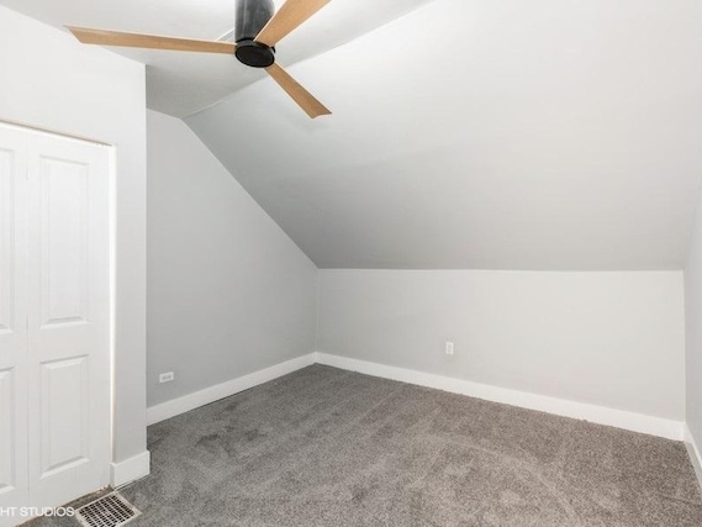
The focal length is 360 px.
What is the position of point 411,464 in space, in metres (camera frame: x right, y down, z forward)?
(0.38, 1.26, 2.26)

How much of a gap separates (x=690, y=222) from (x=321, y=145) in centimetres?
250

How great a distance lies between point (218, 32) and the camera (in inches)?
76.3

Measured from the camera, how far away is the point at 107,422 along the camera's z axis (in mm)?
2138

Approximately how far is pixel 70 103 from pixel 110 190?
471 mm

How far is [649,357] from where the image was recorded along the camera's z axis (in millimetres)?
2626

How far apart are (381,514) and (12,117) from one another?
264 centimetres

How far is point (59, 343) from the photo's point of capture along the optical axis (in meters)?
1.99

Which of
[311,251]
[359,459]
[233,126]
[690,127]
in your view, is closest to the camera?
[690,127]

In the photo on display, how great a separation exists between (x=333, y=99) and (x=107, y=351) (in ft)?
6.71

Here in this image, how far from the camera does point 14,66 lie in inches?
70.7

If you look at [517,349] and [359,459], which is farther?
[517,349]

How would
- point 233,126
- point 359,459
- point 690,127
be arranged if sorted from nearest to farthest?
point 690,127 < point 359,459 < point 233,126

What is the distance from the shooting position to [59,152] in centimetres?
197

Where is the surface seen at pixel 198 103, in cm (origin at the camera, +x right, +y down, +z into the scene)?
(-115, -121, 277)

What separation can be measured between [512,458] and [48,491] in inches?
103

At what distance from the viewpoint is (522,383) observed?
314 centimetres

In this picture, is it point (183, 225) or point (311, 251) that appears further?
point (311, 251)

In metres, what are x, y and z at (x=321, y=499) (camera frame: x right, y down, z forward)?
(-0.16, 1.27, 1.96)

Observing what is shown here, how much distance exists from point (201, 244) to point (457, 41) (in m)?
2.54

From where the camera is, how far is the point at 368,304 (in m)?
4.12

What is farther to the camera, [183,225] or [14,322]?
[183,225]

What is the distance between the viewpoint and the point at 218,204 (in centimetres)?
340
